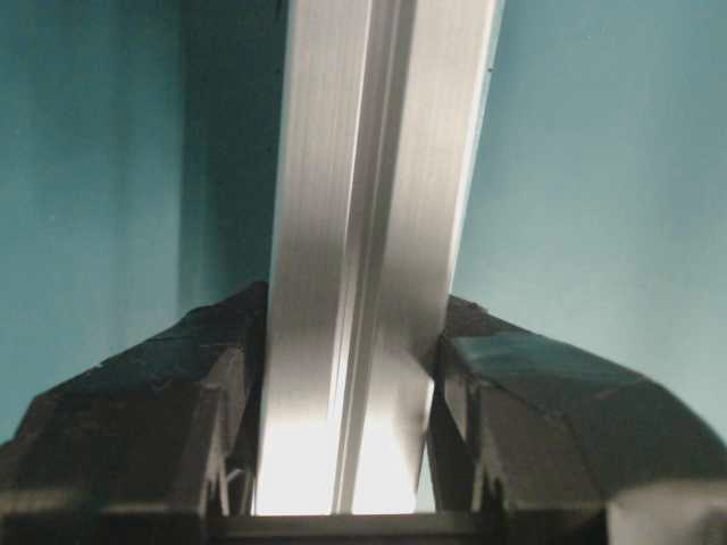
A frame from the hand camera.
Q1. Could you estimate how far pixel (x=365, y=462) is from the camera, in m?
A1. 0.128

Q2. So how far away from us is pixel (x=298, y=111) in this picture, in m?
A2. 0.110

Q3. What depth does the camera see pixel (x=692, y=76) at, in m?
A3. 0.172

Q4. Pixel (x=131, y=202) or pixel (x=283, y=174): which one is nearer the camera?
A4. pixel (x=283, y=174)

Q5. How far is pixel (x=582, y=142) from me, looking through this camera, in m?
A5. 0.177

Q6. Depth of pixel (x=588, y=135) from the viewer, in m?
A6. 0.176

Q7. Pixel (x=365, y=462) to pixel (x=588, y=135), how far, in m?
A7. 0.099

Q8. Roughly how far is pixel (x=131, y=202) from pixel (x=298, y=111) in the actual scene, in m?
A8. 0.086

